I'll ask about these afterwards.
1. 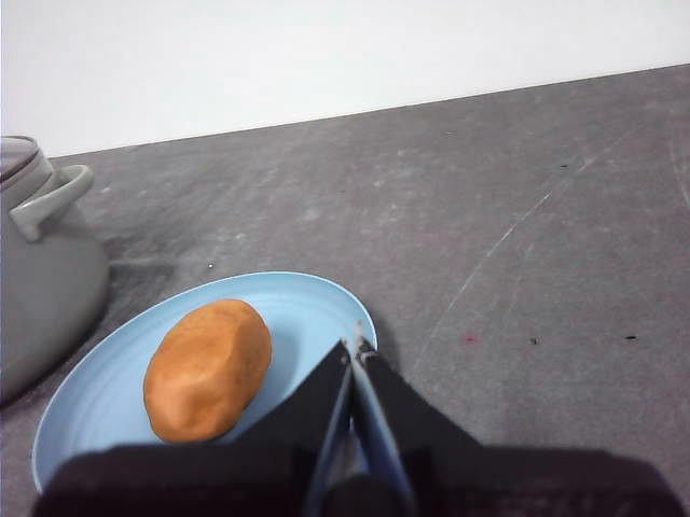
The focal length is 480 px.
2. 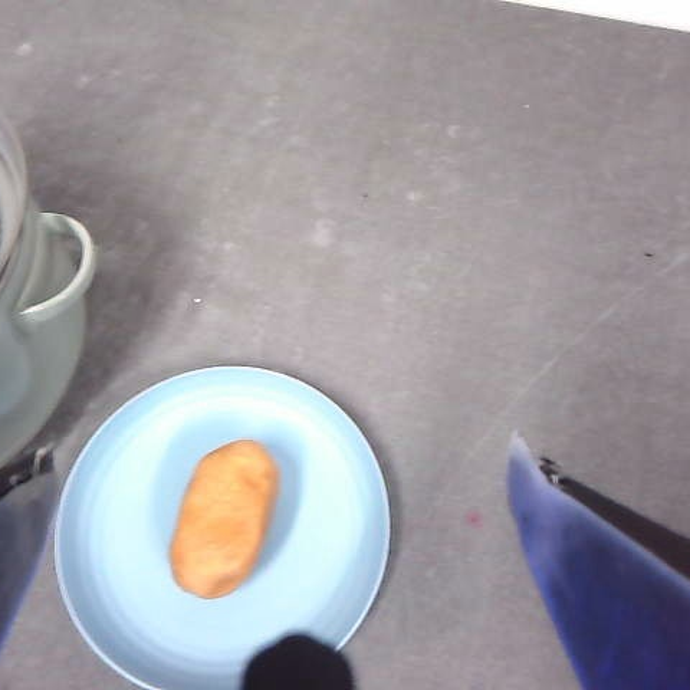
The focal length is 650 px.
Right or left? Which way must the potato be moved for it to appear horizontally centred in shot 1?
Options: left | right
right
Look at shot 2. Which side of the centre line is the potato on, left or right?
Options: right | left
left
